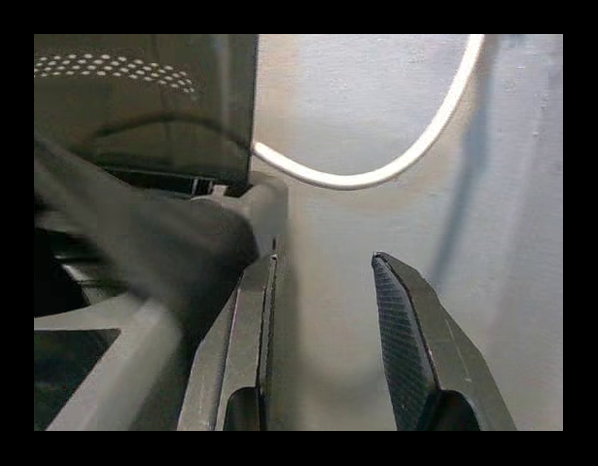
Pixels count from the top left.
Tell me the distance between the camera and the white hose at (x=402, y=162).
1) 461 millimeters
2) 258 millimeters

1

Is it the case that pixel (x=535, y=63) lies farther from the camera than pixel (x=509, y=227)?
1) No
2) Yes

1

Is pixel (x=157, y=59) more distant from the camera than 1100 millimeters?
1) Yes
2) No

2

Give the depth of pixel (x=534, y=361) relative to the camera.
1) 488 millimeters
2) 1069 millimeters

1

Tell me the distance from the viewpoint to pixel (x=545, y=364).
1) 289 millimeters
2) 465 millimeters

2

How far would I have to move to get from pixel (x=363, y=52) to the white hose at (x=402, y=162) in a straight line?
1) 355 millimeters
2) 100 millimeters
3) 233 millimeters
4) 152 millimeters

4

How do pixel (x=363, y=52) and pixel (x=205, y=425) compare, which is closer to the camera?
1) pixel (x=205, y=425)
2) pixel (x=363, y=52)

1

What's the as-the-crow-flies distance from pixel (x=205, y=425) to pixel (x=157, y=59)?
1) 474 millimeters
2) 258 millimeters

1

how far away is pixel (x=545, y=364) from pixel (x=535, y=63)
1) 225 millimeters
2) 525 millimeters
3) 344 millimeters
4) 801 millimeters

3

